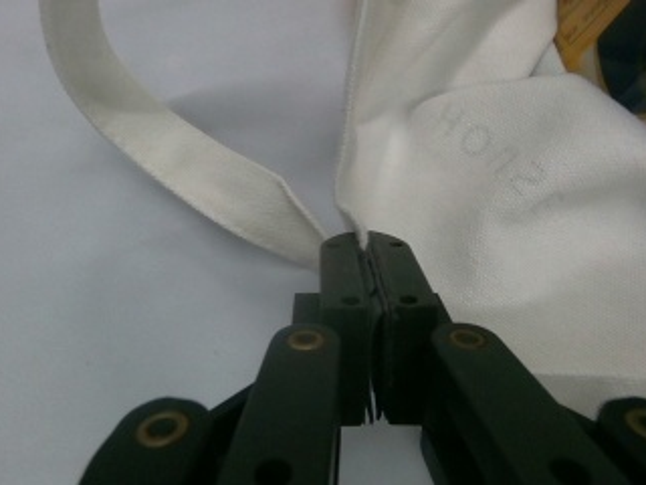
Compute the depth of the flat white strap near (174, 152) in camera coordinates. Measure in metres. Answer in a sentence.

Along the camera's viewing axis, the flat white strap near (174, 152) is 0.137 meters out.

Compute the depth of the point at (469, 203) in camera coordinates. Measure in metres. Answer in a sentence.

Along the camera's viewing axis, the point at (469, 203) is 0.112 meters out.

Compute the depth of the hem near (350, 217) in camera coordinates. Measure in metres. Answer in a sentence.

Along the camera's viewing axis, the hem near (350, 217) is 0.115 meters out.

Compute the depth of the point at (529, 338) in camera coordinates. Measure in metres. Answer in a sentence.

Along the camera's viewing axis, the point at (529, 338) is 0.099 meters out.

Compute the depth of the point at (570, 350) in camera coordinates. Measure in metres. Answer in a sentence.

Along the camera's viewing axis, the point at (570, 350) is 0.098 meters out.

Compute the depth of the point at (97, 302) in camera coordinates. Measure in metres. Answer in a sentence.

Along the camera's viewing axis, the point at (97, 302) is 0.149 meters out.

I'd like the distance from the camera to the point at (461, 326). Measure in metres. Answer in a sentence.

The photo places the point at (461, 326) at a depth of 0.077 meters.

